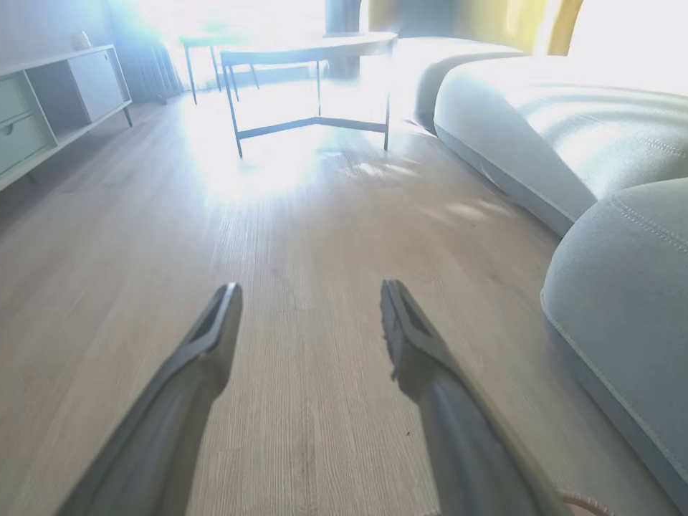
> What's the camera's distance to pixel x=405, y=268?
~0.928 m
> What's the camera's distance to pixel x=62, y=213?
~1.261 m
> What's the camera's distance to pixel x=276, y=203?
~1.250 m
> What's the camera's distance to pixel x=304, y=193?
~1.305 m
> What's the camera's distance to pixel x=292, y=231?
~1.095 m
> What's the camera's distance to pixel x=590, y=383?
~0.568 m
